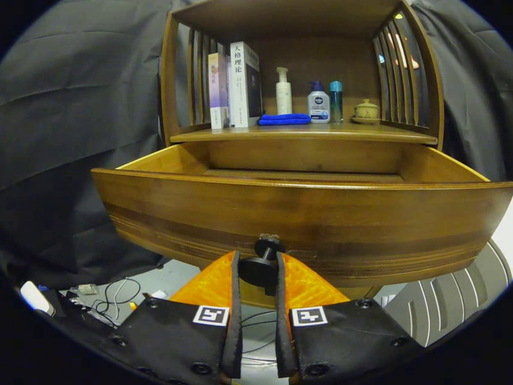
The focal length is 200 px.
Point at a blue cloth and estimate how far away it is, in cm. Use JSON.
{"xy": [291, 119], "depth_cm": 51.5}
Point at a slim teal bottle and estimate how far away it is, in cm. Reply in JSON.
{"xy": [335, 86], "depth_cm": 50.2}
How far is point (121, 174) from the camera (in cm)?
18.7
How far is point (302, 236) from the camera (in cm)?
15.4
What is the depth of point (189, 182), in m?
0.161
